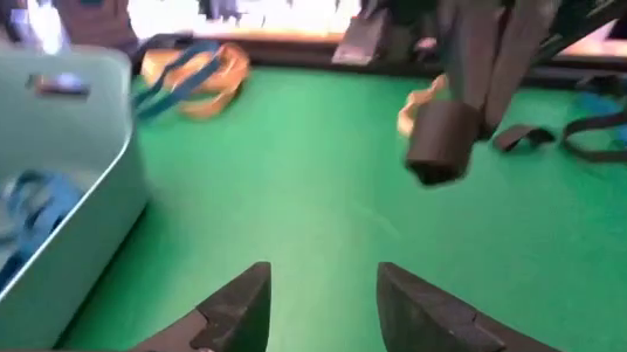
- How close are the fingertips to the teal basket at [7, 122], distance-wise?
A: 14.2 inches
B: 30.2 inches
- A
